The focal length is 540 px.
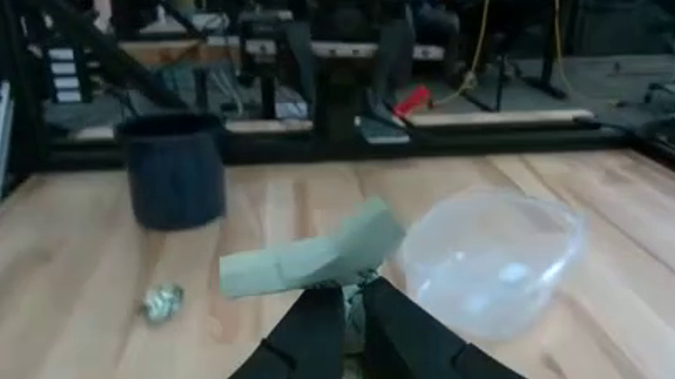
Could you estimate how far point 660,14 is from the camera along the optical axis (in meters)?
4.564

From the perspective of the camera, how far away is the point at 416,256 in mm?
392

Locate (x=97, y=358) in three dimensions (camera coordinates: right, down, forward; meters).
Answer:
(-0.148, 0.104, 0.321)

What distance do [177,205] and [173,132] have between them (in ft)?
0.264

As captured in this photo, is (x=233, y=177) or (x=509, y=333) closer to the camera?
(x=509, y=333)

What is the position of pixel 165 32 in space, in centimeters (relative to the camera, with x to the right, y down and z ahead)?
(-51.0, -46.2, 159.1)

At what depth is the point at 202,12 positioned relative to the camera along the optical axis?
61.12 inches

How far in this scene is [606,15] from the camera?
4570 millimetres

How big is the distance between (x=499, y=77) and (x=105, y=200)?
11.443 ft

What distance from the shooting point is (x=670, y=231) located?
480 millimetres

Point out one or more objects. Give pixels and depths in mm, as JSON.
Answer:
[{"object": "pale green packet", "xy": [311, 263], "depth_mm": 102}]

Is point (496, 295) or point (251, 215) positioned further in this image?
point (251, 215)

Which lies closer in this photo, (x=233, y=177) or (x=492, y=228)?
(x=492, y=228)

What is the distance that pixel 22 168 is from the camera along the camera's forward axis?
0.602 m

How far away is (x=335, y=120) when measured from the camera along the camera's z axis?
2.054 feet

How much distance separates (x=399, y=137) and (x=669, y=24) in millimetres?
4905

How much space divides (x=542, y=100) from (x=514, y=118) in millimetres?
3076

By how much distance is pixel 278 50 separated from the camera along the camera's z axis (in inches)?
17.92
